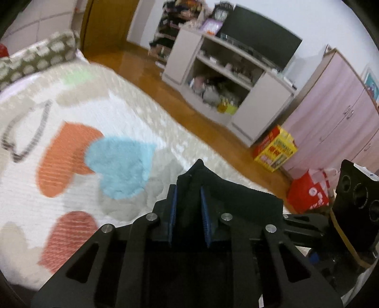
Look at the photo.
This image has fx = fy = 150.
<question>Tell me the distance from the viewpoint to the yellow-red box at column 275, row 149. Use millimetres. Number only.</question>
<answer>1004</answer>
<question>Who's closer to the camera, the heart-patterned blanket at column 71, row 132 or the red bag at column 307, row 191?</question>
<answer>heart-patterned blanket</answer>
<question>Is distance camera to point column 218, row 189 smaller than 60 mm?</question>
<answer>No.</answer>
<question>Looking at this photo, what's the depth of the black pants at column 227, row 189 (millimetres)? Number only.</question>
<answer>131</answer>
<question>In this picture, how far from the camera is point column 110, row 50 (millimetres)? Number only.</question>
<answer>1748</answer>
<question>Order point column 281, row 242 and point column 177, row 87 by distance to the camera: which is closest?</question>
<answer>point column 281, row 242</answer>
